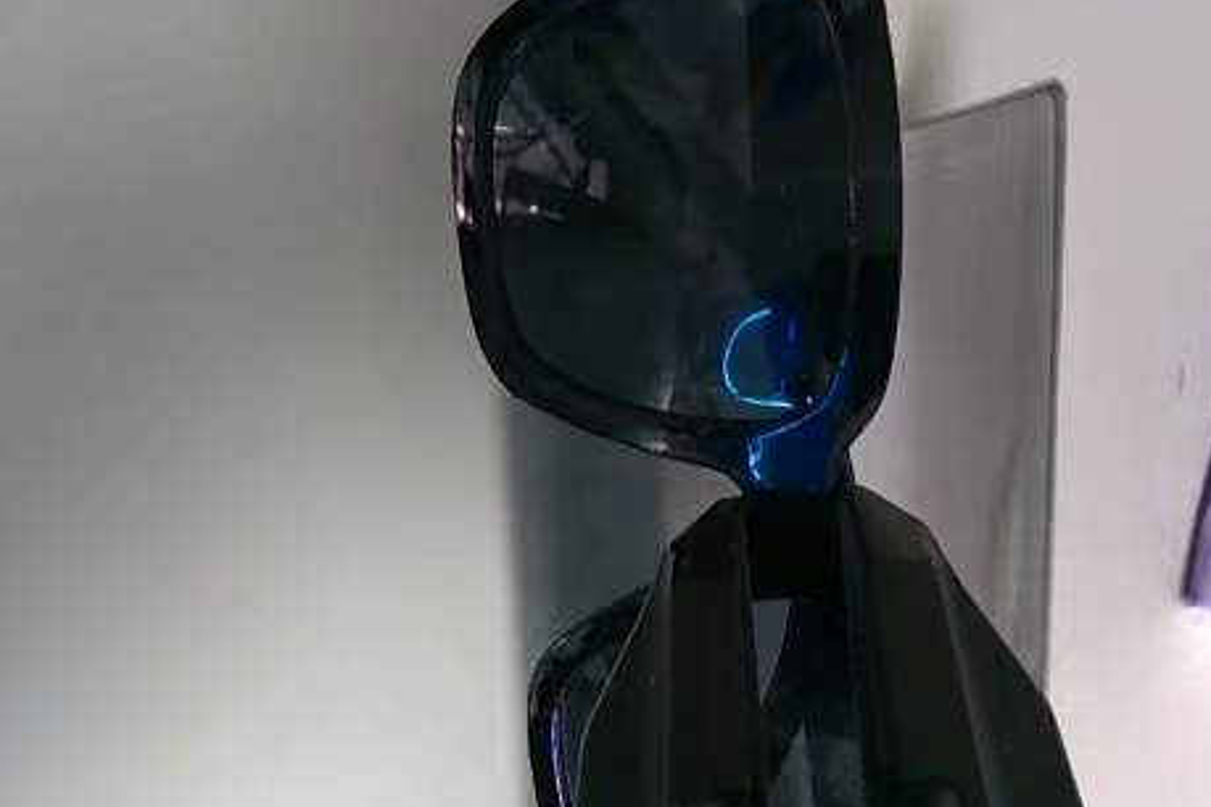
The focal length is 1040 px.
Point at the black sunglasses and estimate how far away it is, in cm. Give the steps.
Pixel: (671, 180)
Edge pixels: (455, 197), (901, 177)
Apparent span = sqrt((901 - 455)**2 + (197 - 177)**2) = 446 px
Physical span ~ 5.2 cm
Depth = focal length * physical span / apparent span = 1040 * 5.2 / 446 = 12.1 cm
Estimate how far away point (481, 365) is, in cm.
18.7
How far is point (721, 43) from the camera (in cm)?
11.6
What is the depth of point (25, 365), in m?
0.155
